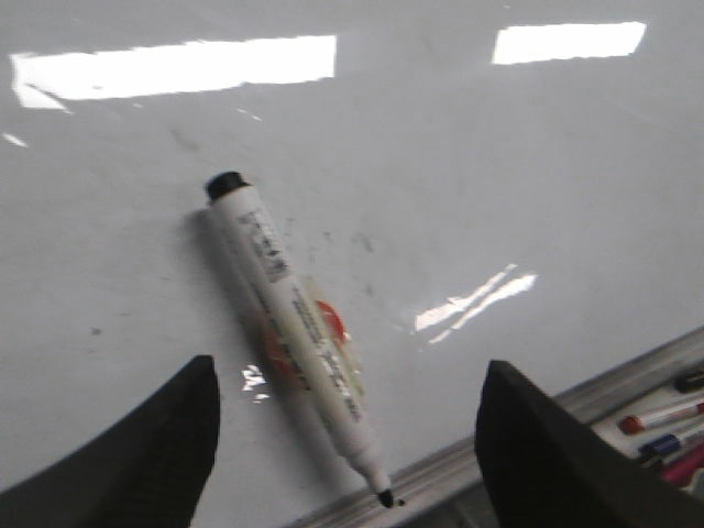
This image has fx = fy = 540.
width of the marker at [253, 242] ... 1.6 cm
